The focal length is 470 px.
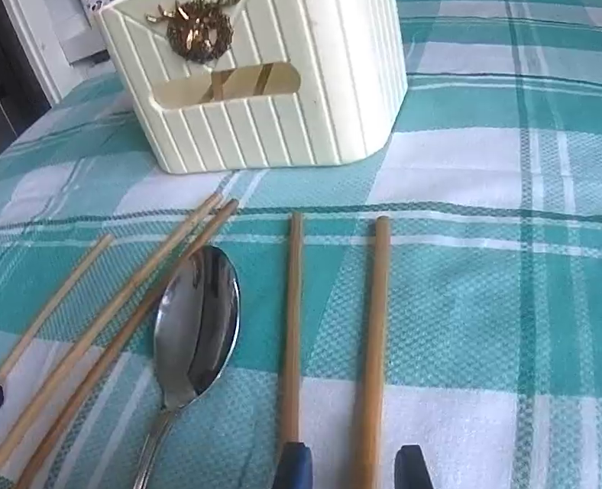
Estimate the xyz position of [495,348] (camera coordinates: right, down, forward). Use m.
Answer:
(0.070, 0.036, 0.156)

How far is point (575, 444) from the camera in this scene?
0.120 meters

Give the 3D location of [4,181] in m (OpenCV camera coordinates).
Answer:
(-0.324, -0.084, 0.440)

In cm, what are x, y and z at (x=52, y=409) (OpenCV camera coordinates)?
(-11.8, 7.1, 18.7)

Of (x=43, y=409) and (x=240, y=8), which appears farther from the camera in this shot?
(x=240, y=8)

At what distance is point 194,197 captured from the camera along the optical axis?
0.932 feet

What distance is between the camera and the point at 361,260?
0.675ft

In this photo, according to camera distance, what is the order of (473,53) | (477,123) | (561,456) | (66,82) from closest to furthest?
(561,456) < (477,123) < (473,53) < (66,82)

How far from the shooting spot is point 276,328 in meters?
0.189

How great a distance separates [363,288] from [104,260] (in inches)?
6.28

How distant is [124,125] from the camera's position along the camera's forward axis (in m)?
0.425

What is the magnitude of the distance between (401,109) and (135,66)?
0.174 meters

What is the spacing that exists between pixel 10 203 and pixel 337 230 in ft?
1.115

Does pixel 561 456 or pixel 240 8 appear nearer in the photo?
pixel 561 456

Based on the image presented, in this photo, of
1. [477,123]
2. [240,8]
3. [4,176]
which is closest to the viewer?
[240,8]

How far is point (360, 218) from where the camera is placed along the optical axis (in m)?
0.227

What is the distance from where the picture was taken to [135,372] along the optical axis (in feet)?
0.630

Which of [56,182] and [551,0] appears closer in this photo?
[56,182]

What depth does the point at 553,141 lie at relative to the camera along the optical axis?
243 millimetres

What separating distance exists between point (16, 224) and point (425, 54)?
1.226 ft

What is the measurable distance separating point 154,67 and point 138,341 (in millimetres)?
158

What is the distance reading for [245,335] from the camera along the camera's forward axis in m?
0.191

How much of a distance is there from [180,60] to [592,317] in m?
0.241
